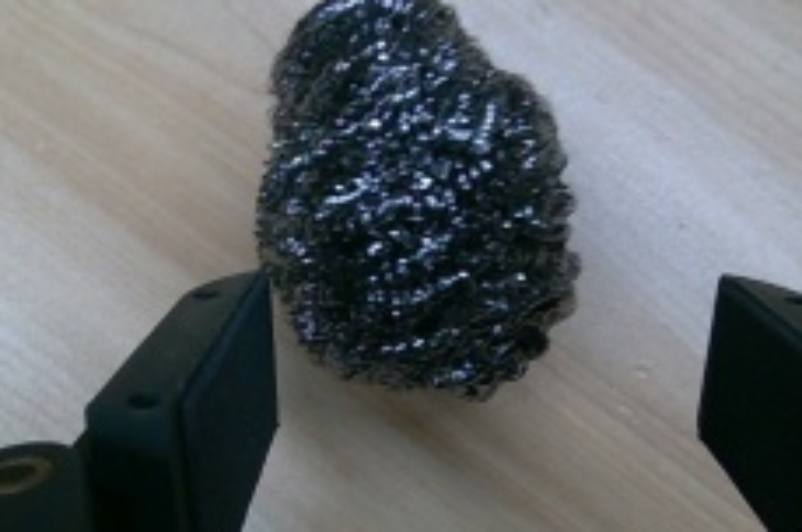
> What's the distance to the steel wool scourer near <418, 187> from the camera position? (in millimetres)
107 millimetres
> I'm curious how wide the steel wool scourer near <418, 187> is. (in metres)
0.048 metres
